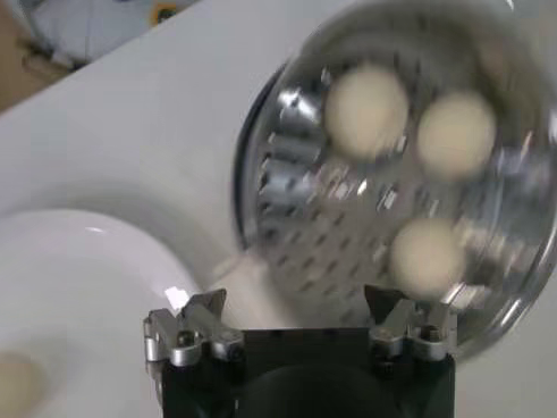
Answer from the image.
> From the camera's point of view, how much farther is the white table @ [125, 101] than point [388, 203]? Use centimetres. Round it. Just the number.
8
> What's the camera's distance to point [395, 283]? Use centimetres. Round it. Just the number.
37
> If I'm looking through this camera, how far away is point [245, 169]? Use centimetres. Round it. Just the number.
32
